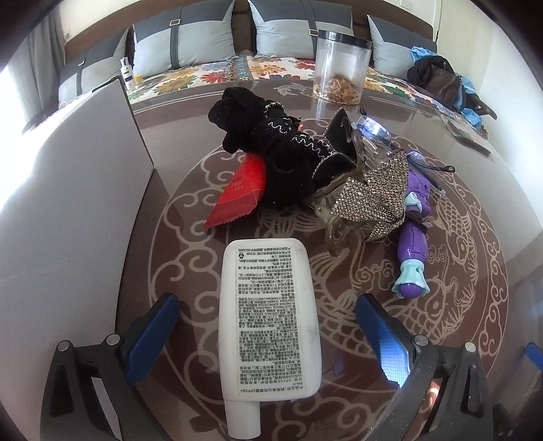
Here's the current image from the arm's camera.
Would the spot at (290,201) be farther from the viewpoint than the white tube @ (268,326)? Yes.
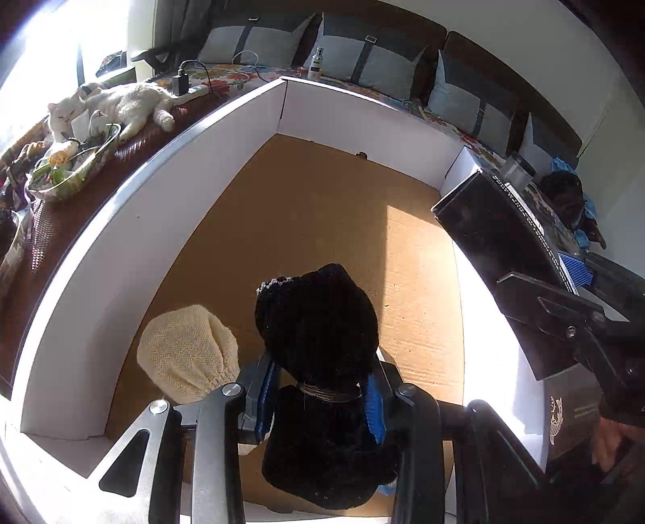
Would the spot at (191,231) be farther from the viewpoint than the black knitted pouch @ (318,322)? Yes.
